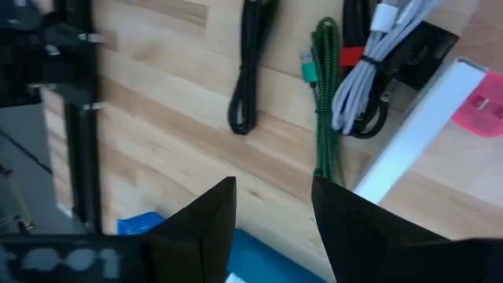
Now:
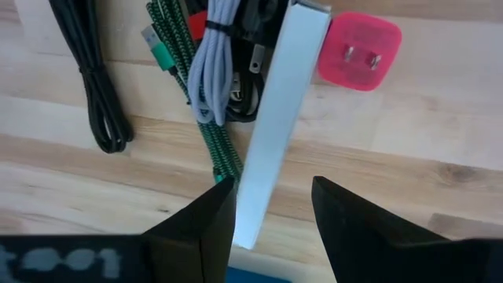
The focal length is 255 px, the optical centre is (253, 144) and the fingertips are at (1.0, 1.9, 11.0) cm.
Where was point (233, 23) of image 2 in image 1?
[382, 61]
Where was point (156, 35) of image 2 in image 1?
[310, 56]
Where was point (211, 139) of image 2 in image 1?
[324, 145]
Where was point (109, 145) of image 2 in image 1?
[235, 128]
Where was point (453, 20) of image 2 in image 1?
out of view
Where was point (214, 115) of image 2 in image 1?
[344, 127]
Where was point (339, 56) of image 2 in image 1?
[470, 103]
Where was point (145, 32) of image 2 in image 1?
[301, 52]
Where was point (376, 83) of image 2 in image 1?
[498, 133]
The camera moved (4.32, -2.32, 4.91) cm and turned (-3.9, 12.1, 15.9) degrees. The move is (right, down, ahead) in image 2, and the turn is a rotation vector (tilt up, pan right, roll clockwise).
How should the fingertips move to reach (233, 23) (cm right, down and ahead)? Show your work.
Same point in image 1: (382, 61)
Lens distortion: small
Without the rotation = (382, 61) rotated by (3.9, -12.1, -15.9) degrees = (295, 24)
Shift in x = 295 - 233 = 62 px
Pixels from centre = 295 - 253 = 42 px
Depth = (focal length * move right - pixels from centre * move ahead) / shift = (255 * 4.32 - 42 * 4.91) / 62 = (1101.6 - 206.22) / 62 = 895.38 / 62 = 14.4 cm
Right of the camera = (x - centre x) * depth / focal length = (233 - 253) * 14.4 / 255 = -1.1 cm
Down from the camera = (y - centre y) * depth / focal length = (23 - 144) * 14.4 / 255 = -6.8 cm
From the fingertips = (right, down, depth) - fingertips = (-1.1, -6.8, 14.4) - (1.0, 1.9, 11.0) = (-2.1, -8.7, 3.4) cm
Would the fingertips close on that exact spot? no
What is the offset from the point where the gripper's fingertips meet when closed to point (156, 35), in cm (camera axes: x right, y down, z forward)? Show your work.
Same point in image 1: (310, 56)
Lens distortion: small
Without the rotation = (310, 56) rotated by (3.9, -12.1, -15.9) degrees = (228, 33)
Shift in x = 228 - 156 = 72 px
Pixels from centre = 228 - 253 = -25 px
Depth = (focal length * move right - pixels from centre * move ahead) / shift = (255 * 4.32 - (-25) * 4.91) / 72 = (1101.6 - (-122.75)) / 72 = 1224.35 / 72 = 17.0 cm
Right of the camera = (x - centre x) * depth / focal length = (156 - 253) * 17.0 / 255 = -6.5 cm
Down from the camera = (y - centre y) * depth / focal length = (35 - 144) * 17.0 / 255 = -7.3 cm
From the fingertips = (right, down, depth) - fingertips = (-6.5, -7.3, 17.0) - (1.0, 1.9, 11.0) = (-7.5, -9.2, 6.0) cm
Would the fingertips close on that exact spot? no
